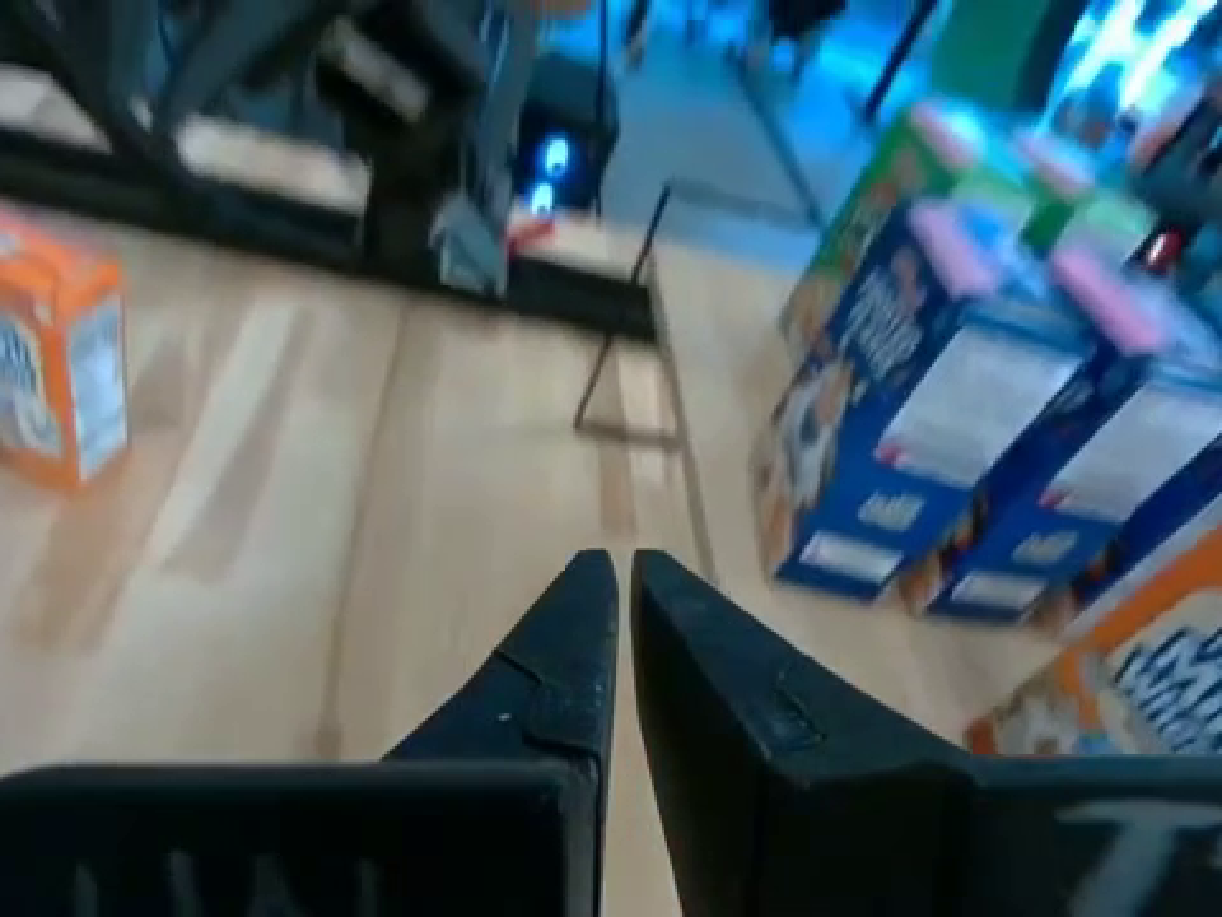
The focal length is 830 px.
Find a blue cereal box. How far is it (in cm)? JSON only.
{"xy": [948, 355], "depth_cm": 23.1}
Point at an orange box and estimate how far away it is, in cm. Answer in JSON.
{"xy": [19, 296], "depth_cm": 34.5}
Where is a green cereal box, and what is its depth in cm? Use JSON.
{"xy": [940, 156], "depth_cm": 33.2}
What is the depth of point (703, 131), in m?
3.499
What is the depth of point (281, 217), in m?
0.623
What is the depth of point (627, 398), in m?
0.613
